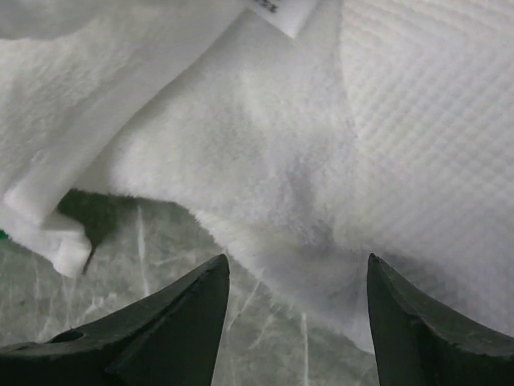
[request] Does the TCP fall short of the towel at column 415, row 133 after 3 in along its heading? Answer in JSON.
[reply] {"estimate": false}
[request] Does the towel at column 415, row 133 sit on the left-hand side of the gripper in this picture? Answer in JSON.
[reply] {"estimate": false}
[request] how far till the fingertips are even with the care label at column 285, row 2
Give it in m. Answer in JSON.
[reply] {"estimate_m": 0.079}
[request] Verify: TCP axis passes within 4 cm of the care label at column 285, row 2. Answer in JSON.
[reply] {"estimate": false}
